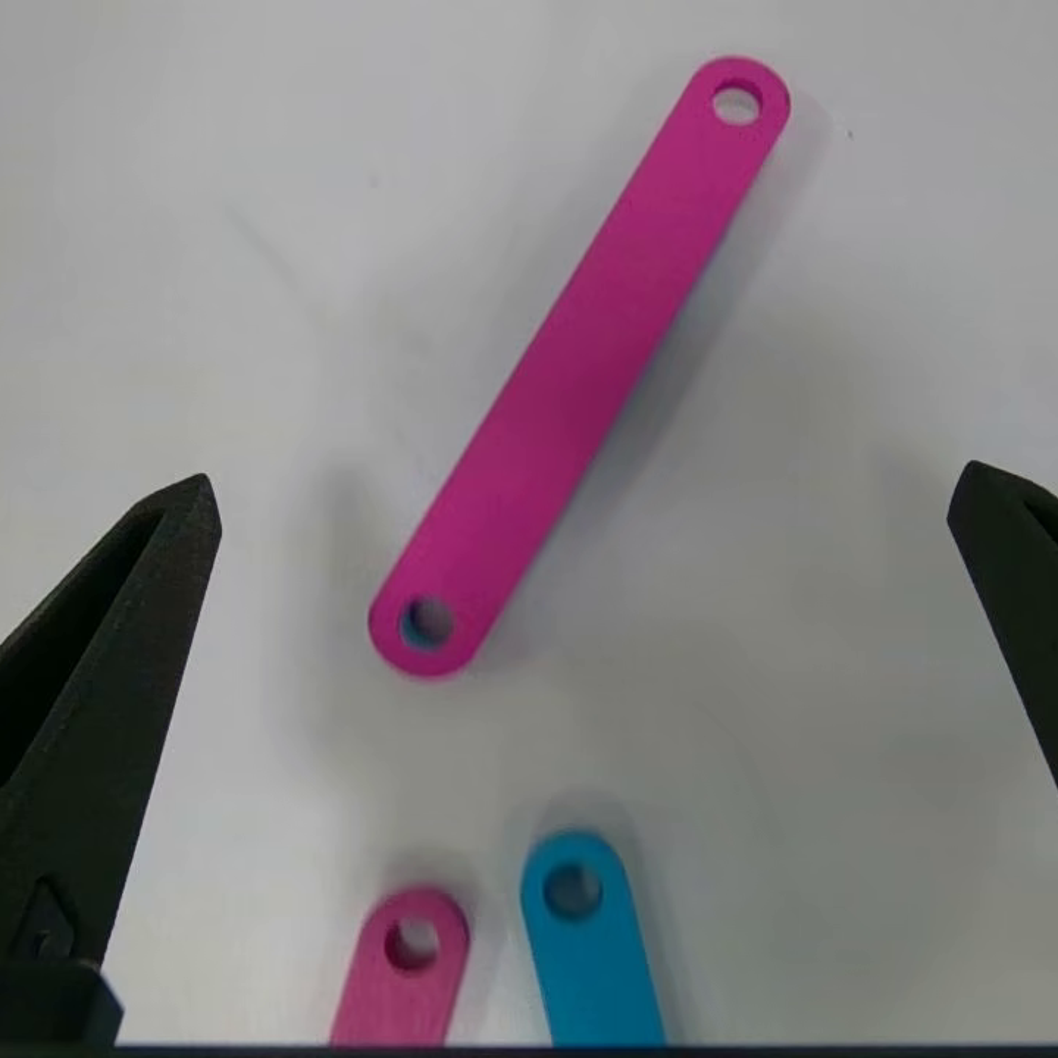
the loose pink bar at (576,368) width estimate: 0.8 inches
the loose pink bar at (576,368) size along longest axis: 5.1 inches
